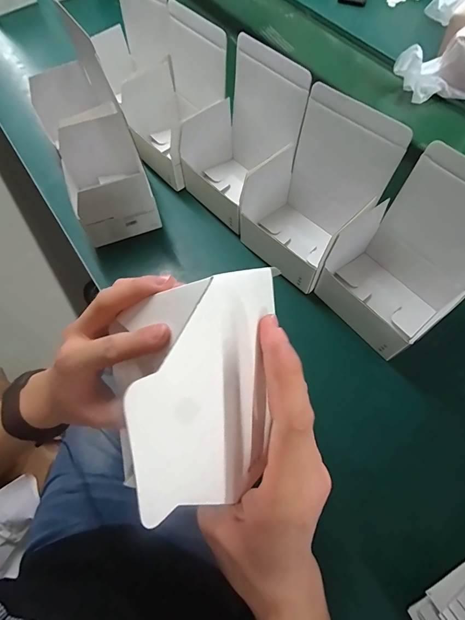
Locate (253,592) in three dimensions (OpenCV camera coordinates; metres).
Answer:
(0.013, 0.174, 0.200)

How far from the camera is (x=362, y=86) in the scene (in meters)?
0.796

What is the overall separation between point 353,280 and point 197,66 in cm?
47.4

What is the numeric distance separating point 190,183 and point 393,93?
558 millimetres

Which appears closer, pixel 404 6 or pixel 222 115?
pixel 222 115

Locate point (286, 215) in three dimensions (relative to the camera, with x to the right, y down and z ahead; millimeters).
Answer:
(92, -162, 556)

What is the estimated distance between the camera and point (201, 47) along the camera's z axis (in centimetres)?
56.4

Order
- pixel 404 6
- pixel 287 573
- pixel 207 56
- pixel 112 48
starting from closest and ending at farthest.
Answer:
pixel 287 573, pixel 207 56, pixel 112 48, pixel 404 6

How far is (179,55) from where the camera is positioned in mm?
573

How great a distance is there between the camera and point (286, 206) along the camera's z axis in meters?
0.572

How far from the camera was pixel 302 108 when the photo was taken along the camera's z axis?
43.8 cm

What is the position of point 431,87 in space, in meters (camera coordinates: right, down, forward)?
(0.435, -0.486, 0.710)

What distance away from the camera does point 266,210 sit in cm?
54.9

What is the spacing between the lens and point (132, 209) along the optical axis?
0.502 m

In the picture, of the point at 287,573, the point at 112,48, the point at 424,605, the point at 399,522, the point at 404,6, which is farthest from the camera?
the point at 404,6

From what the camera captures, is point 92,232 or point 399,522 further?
point 92,232

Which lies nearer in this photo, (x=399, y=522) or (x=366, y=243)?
(x=399, y=522)

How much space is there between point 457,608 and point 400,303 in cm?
33.2

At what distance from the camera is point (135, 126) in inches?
24.92

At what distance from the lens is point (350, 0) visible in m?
0.916

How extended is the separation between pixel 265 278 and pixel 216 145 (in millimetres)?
436

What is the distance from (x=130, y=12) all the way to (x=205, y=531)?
790 mm

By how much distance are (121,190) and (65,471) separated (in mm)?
515
